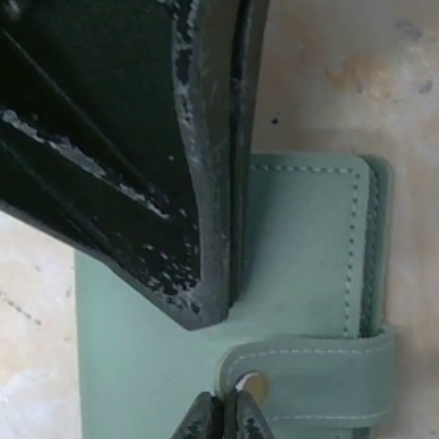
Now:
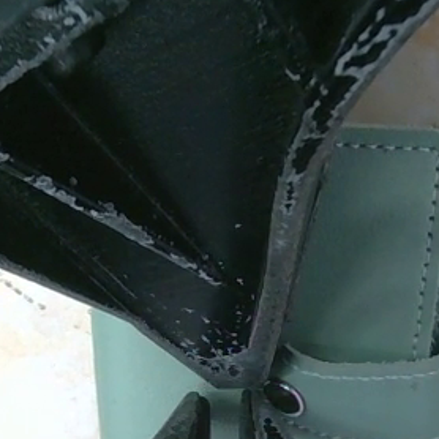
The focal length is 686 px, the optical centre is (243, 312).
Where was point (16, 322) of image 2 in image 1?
[16, 337]
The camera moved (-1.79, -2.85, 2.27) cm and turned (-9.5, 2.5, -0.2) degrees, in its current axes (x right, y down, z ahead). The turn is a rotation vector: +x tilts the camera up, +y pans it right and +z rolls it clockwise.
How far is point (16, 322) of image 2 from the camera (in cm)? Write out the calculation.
In image 1: (16, 337)
Lens distortion: small
Without the rotation = (16, 337) rotated by (9.5, -2.5, 0.2) degrees = (-20, 221)
Parallax in y = 221 - 322 = -101 px
Pixels from centre = 221 - 312 = -91 px
Depth = (focal length * move down - pixels from centre * move ahead) / parallax = (686 * (-2.85) - (-91) * 2.27) / (-101) = (-1955.1 - (-206.57)) / (-101) = -1748.53 / (-101) = 17.3 cm
